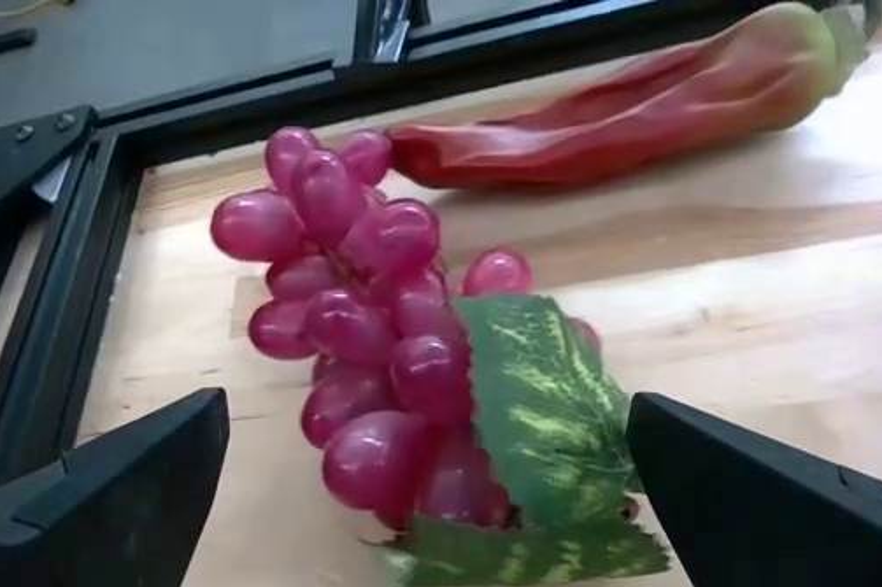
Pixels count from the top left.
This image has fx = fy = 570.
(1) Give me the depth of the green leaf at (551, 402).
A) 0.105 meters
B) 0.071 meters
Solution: A
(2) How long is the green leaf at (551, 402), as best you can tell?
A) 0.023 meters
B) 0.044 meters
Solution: B
